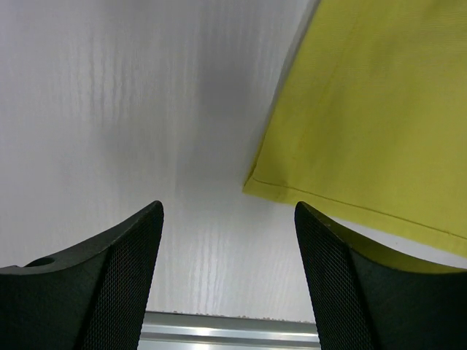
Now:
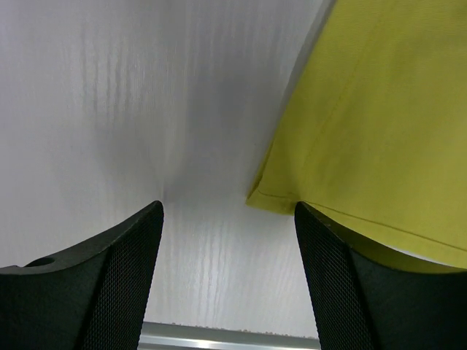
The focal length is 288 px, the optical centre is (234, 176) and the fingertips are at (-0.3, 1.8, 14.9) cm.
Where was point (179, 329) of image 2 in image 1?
[181, 317]
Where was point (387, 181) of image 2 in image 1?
[371, 169]
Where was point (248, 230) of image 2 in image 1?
[245, 217]
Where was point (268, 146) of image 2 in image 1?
[261, 137]
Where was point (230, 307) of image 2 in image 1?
[229, 294]
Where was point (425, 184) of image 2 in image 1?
[405, 170]
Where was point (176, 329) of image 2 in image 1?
[178, 318]
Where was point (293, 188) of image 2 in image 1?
[286, 177]
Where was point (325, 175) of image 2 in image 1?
[315, 164]
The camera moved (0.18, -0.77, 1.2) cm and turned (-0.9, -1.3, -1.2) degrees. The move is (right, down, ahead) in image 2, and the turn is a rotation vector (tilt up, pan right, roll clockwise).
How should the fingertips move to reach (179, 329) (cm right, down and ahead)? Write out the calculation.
Same point in image 1: (181, 317)
Lens distortion: small
Without the rotation = (181, 317) rotated by (0.9, 1.3, 1.2) degrees = (185, 310)
Disparity in y = 310 − 329 = -19 px
Pixels from centre = 310 − 176 = 134 px
Depth = (focal length × move down − pixels from centre × move ahead) / disparity = (288 × (-0.77) − 134 × 1.2) / (-19) = (-221.76 − 160.8) / (-19) = -382.56 / (-19) = 20.1 cm
Right of the camera = (x − centre x) × depth / focal length = (179 − 234) × 20.1 / 288 = -3.8 cm
Down from the camera = (y − centre y) × depth / focal length = (329 − 176) × 20.1 / 288 = 10.7 cm
Offset = (right, down, depth) − fingertips = (-3.8, 10.7, 20.1) − (-0.3, 1.8, 14.9) = (-3.5, 8.9, 5.2) cm
If I closed now, would that point be between the fingertips? no
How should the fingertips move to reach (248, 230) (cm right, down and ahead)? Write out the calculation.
Same point in image 1: (245, 217)
Lens distortion: small
Without the rotation = (245, 217) rotated by (0.9, 1.3, 1.2) degrees = (251, 213)
Disparity in y = 213 − 230 = -17 px
Pixels from centre = 213 − 176 = 37 px
Depth = (focal length × move down − pixels from centre × move ahead) / disparity = (288 × (-0.77) − 37 × 1.2) / (-17) = (-221.76 − 44.4) / (-17) = -266.16 / (-17) = 15.7 cm
Right of the camera = (x − centre x) × depth / focal length = (248 − 234) × 15.7 / 288 = 0.8 cm
Down from the camera = (y − centre y) × depth / focal length = (230 − 176) × 15.7 / 288 = 2.9 cm
Offset = (right, down, depth) − fingertips = (0.8, 2.9, 15.7) − (-0.3, 1.8, 14.9) = (1.1, 1.1, 0.8) cm
If I closed now, would that point be between the fingertips? maybe
